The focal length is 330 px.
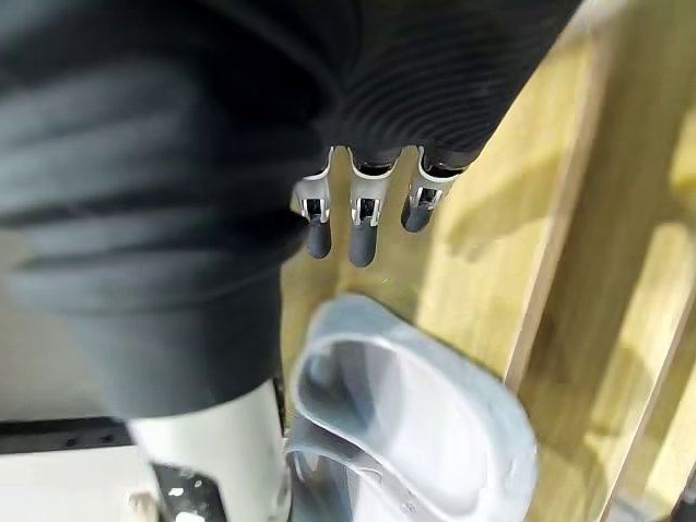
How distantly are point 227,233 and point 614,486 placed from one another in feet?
1.180

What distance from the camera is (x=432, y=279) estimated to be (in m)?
0.216

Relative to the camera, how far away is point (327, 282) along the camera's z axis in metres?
0.337

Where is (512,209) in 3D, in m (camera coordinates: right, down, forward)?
(0.083, -0.026, 0.169)

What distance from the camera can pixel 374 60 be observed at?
5.3 centimetres

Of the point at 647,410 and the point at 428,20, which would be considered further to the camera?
the point at 647,410

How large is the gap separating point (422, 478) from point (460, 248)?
0.140 meters

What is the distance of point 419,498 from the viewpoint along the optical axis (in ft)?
0.623

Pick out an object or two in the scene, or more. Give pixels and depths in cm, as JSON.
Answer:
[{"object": "grey slipper", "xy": [420, 426], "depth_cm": 20.4}]

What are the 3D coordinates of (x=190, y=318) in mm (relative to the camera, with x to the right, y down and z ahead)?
(-24, 9, 48)

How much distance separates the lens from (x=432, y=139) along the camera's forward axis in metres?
0.079

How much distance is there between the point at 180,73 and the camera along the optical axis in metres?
0.037

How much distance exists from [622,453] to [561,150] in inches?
9.84

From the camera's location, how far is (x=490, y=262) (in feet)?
0.591

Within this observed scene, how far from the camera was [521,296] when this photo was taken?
0.561 feet

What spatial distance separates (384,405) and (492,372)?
3.14 inches

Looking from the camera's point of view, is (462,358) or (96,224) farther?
(462,358)

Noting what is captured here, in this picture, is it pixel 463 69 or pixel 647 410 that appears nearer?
pixel 463 69
